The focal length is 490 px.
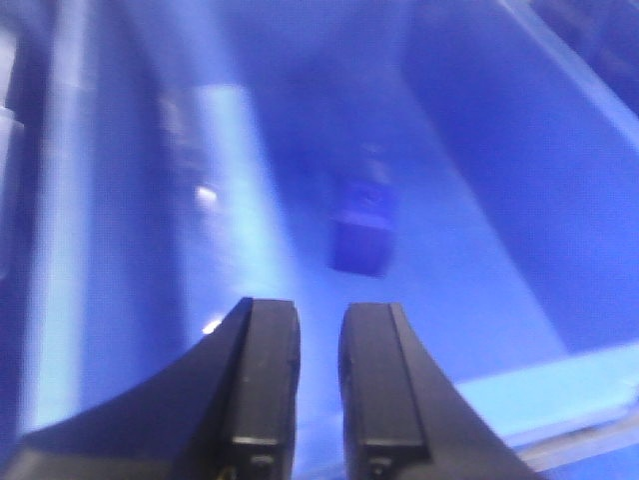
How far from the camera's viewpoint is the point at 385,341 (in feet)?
0.311

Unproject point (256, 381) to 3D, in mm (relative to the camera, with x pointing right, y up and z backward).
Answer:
(-9, -29, -87)

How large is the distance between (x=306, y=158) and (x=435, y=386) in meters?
0.447

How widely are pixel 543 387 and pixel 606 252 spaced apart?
17.1 centimetres

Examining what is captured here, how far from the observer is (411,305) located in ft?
1.349

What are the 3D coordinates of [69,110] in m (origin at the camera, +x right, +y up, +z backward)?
(-0.146, 0.065, -0.304)

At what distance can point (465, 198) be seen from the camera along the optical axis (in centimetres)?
48.4

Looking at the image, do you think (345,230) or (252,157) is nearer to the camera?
(345,230)

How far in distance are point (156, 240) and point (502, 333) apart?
298 millimetres

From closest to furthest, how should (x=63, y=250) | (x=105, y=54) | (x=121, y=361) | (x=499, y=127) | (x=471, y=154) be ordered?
1. (x=63, y=250)
2. (x=121, y=361)
3. (x=105, y=54)
4. (x=499, y=127)
5. (x=471, y=154)

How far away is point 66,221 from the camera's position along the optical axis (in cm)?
24.9

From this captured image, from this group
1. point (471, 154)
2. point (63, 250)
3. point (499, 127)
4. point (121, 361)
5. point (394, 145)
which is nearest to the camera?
point (63, 250)

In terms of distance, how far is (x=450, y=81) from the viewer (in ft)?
1.625

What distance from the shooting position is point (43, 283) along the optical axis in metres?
0.227

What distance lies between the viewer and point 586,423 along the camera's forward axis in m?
0.204

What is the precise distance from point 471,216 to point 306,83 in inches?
10.06

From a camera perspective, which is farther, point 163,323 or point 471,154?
point 471,154

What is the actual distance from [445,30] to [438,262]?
0.230m

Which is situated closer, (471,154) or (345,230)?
(345,230)

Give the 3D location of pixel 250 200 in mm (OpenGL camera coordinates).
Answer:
(-57, 17, -479)

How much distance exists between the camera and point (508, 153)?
42.1cm

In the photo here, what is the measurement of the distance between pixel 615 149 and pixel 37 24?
427 millimetres

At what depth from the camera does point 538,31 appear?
1.223 feet
